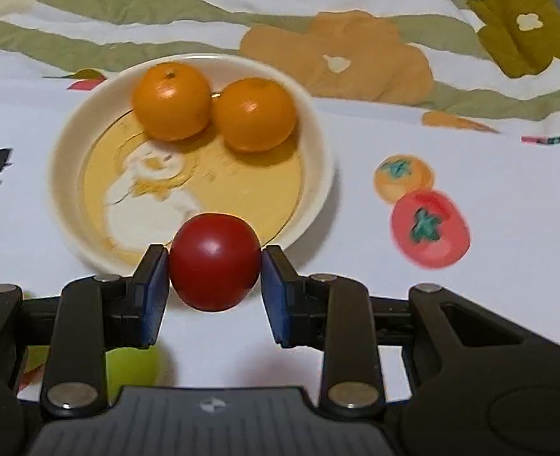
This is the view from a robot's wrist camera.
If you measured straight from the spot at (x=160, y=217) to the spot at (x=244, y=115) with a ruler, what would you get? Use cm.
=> 9.0 centimeters
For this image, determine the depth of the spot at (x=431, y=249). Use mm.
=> 315 millimeters
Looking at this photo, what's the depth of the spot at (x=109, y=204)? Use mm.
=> 319 millimeters
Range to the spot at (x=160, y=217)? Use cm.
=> 31.6 centimeters
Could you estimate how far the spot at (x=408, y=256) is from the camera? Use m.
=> 0.313 meters
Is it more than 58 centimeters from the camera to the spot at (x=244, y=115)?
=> no
